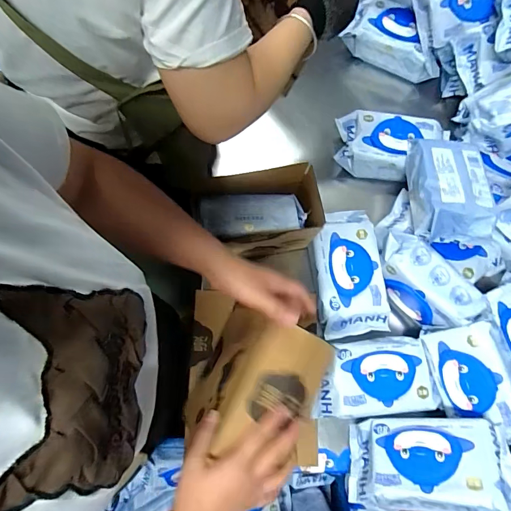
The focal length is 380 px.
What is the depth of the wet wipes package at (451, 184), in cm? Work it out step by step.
Edges: (451, 140), (451, 237)
True span: about 16.0 cm
Span in pixels = 237 - 140 = 97 px
Depth = focal length * true span / span in pixels = 380 * 16.0 / 97 = 62.7 cm
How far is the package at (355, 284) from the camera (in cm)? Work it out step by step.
Edges: (339, 212), (358, 336)
True span: about 21.7 cm
Span in pixels = sqrt((358 - 339)^2 + (336 - 212)^2) = 125 px
Depth = focal length * true span / span in pixels = 380 * 21.7 / 125 = 66.0 cm
